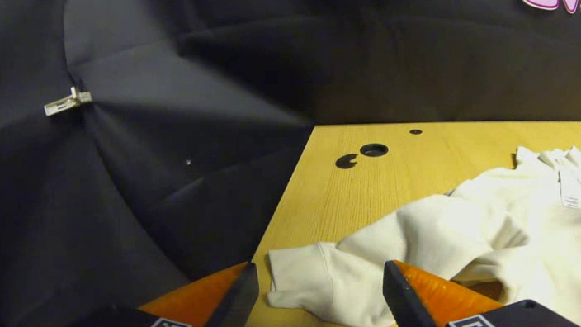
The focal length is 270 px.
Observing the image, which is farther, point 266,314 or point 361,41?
point 361,41

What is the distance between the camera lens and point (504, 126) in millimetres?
461

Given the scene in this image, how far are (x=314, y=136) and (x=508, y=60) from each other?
47.0cm

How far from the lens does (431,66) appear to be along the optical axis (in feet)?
1.396

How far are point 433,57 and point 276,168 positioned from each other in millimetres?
426

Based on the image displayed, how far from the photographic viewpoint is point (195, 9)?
1.278ft

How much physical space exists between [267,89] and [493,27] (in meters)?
0.482

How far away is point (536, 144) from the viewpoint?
0.369m

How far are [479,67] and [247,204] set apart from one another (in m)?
0.597

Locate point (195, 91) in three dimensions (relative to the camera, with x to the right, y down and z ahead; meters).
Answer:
(-0.192, -0.159, 0.483)

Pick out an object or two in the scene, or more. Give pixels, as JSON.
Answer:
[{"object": "garment", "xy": [532, 234]}]

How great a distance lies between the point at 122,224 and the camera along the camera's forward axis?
43.3 cm

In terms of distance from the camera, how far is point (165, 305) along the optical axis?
88mm

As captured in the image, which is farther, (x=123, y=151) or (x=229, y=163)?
(x=229, y=163)

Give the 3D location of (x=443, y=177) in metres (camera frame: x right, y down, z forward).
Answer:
(0.237, 0.029, 0.362)

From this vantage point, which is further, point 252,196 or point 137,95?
point 252,196

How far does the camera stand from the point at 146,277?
438 millimetres

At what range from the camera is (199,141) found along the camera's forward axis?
0.514 metres
